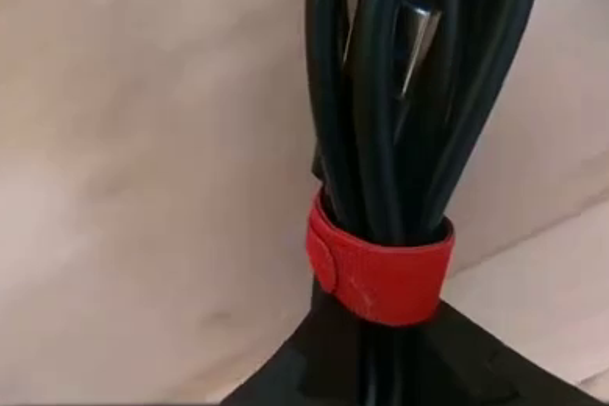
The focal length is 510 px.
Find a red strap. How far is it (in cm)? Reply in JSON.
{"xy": [378, 261], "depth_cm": 8.4}
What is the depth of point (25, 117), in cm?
10.2
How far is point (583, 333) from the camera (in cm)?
13.6
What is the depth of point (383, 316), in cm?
8.6
